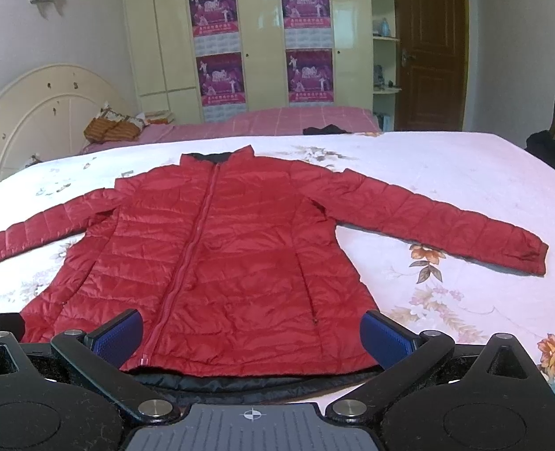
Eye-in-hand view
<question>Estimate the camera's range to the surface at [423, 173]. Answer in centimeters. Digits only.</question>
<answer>69.7</answer>
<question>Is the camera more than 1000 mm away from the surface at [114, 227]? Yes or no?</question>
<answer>no</answer>
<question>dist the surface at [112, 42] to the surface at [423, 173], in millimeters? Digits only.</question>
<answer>2475</answer>
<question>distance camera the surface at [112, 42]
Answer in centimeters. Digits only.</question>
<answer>206.5</answer>
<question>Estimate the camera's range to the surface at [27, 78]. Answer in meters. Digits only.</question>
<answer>1.212</answer>
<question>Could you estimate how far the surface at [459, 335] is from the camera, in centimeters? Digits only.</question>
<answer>32.9</answer>
